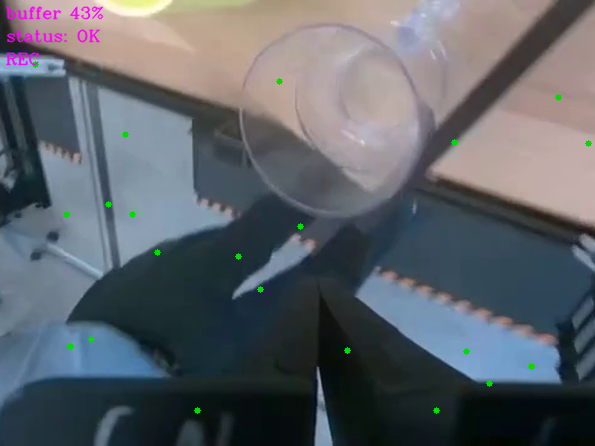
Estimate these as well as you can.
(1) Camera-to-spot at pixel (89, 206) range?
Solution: Looks like 2.021 m.
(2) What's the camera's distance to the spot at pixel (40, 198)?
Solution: The depth is 0.665 m.
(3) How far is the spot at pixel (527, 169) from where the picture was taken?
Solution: It's roughly 0.346 m from the lens.
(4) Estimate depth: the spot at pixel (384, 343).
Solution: 0.068 m, roughly.
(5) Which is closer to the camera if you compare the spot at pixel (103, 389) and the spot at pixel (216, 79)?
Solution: The spot at pixel (103, 389) is closer to the camera.
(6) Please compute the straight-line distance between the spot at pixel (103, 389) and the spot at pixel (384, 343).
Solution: Around 0.047 m.
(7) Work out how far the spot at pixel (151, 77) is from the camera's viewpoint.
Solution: Roughly 0.478 m.
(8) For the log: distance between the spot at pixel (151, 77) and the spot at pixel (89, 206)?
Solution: Straight line: 1.784 m.
